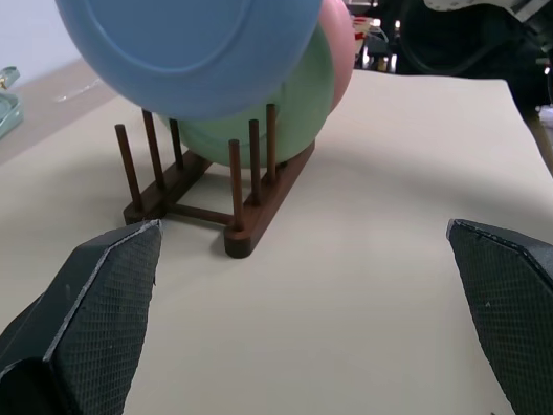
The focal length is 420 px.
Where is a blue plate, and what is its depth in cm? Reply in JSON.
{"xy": [209, 43], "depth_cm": 23.2}
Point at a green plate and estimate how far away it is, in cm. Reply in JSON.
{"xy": [303, 101], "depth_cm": 32.6}
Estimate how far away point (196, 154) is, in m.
0.414
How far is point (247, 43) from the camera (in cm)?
22.7
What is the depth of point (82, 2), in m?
0.236
